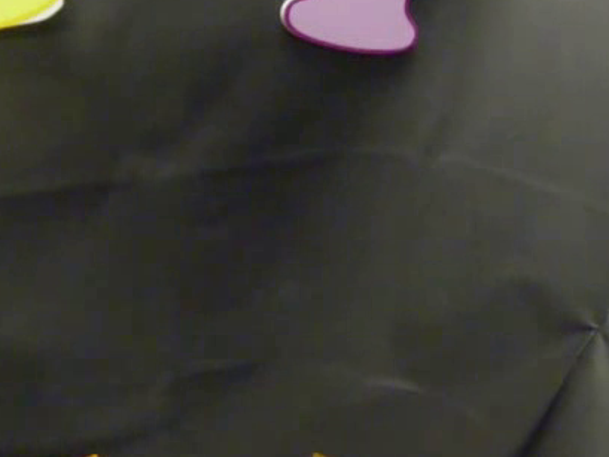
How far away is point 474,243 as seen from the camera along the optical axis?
0.535 meters

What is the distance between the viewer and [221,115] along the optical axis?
0.422 metres

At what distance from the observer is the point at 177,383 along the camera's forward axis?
1.929 ft

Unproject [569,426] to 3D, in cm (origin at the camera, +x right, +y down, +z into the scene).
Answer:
(36.4, 27.4, 50.5)

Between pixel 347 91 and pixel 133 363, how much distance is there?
0.442 m

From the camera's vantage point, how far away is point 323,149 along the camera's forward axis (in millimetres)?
477

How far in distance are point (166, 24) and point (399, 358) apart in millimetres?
535

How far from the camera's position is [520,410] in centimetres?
56.3

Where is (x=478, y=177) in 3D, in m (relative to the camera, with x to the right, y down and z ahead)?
(0.195, -0.068, 0.508)

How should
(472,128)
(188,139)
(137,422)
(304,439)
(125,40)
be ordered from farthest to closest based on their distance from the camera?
(304,439), (137,422), (472,128), (188,139), (125,40)

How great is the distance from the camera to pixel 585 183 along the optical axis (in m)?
0.460

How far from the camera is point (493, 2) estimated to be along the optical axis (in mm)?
421

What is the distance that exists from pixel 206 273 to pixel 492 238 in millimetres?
327

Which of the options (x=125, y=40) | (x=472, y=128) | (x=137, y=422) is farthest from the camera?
(x=137, y=422)

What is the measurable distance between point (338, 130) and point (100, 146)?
0.748ft

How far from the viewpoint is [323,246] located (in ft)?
1.760

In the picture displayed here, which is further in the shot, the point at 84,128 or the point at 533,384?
the point at 533,384

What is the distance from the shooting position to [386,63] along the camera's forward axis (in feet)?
1.475

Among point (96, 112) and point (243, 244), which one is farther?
point (243, 244)

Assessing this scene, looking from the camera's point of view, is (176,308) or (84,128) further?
(176,308)

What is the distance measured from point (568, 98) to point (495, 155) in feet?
0.383

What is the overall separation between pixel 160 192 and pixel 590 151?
17.94 inches

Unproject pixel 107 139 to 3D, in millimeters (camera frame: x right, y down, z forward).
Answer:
(-171, -96, 397)
